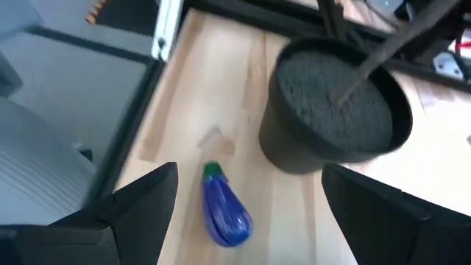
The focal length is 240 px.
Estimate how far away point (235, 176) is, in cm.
23.7
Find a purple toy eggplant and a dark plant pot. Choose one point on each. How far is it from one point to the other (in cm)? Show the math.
Purple toy eggplant: at (224, 210), depth ≈ 19.1 cm
Dark plant pot: at (335, 118), depth ≈ 18.6 cm
Difference across the image ≈ 11.2 cm
Depth difference = 19.1 - 18.6 = 0.5 cm
Total distance = √(difference across the image² + depth difference²) = √(11.2² + 0.5²) = 11.2 cm
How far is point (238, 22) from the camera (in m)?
0.354
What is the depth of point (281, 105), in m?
0.178
